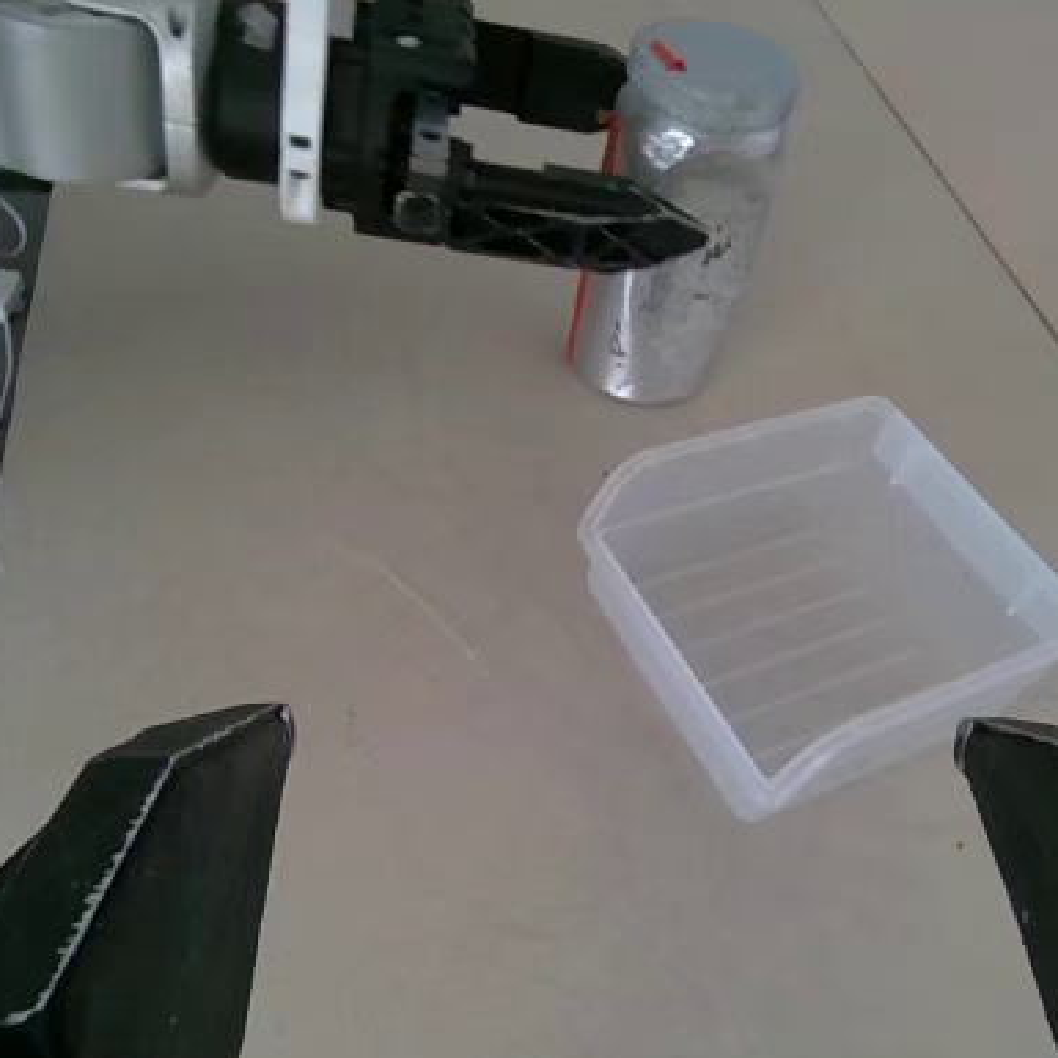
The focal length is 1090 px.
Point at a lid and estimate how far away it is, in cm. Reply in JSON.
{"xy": [715, 75], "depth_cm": 30.8}
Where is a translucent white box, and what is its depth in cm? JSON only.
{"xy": [820, 597], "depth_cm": 34.1}
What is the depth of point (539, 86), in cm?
34.0
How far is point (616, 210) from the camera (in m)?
0.31
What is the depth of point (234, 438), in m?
0.35
